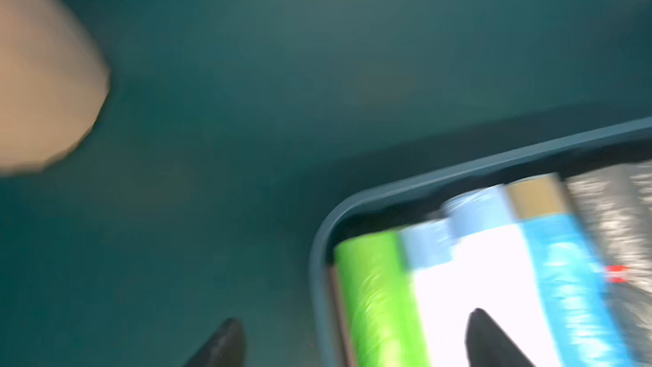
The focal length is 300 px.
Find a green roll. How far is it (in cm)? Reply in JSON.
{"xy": [388, 336], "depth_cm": 18.6}
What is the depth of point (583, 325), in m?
0.19
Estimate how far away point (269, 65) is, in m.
0.34
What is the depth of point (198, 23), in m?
0.35
